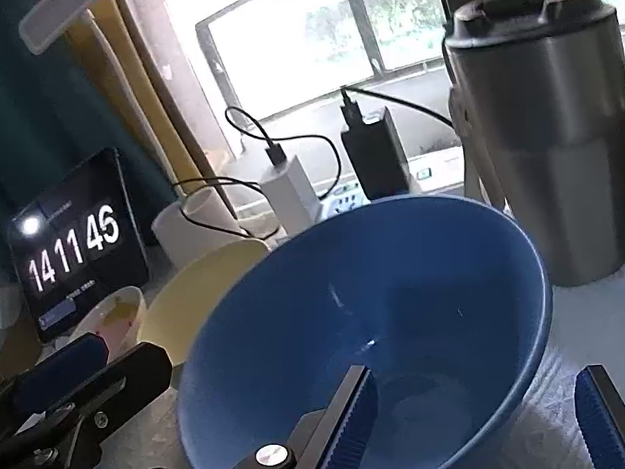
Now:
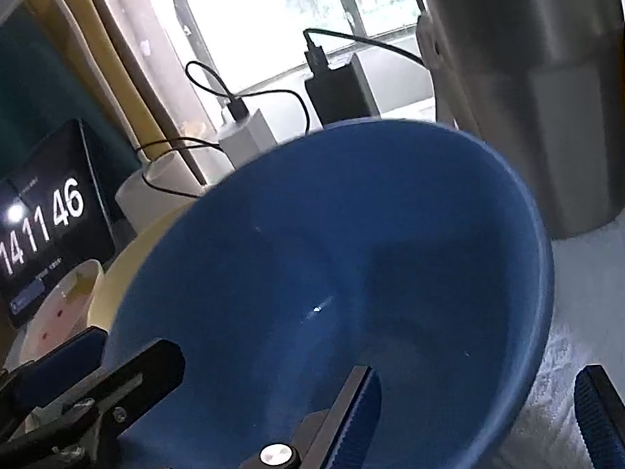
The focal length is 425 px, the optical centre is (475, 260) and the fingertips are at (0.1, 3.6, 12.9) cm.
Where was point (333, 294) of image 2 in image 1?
[362, 329]
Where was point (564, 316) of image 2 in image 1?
[573, 355]
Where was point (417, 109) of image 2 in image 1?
[444, 159]
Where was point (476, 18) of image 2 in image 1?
[503, 102]
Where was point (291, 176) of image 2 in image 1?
[333, 237]
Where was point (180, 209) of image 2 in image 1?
[223, 249]
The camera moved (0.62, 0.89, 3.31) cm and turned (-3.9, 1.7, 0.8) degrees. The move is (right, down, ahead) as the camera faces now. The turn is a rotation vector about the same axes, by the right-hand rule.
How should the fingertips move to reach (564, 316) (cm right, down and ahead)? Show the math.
Match in image 1: (573, 355)
Lens distortion: small
Without the rotation = (573, 355) rotated by (3.9, -1.7, -0.8) degrees = (560, 323)
Shift in y = 323 − 316 = 7 px, too small to triangulate
Estimated depth ≈ 18.8 cm
Right of the camera = (x − centre x) × depth ÷ focal length = (564 − 475) × 18.8 ÷ 425 = 3.9 cm
Down from the camera = (y − centre y) × depth ÷ focal length = (316 − 260) × 18.8 ÷ 425 = 2.5 cm
Offset = (right, down, depth) − fingertips = (3.9, 2.5, 18.8) − (0.1, 3.6, 12.9) = (3.8, -1.1, 5.9) cm
Between the fingers? no
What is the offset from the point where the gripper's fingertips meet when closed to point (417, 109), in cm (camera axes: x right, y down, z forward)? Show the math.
Match in image 1: (444, 159)
Lens distortion: too large to triangulate
Estimated depth ≈ 32.9 cm
Right of the camera ≈ -4.7 cm
Down from the camera ≈ -12.4 cm
Offset = (right, down, depth) − fingertips = (-4.7, -12.4, 32.9) − (0.1, 3.6, 12.9) = (-4.8, -16.0, 20.0) cm
Between the fingers? no
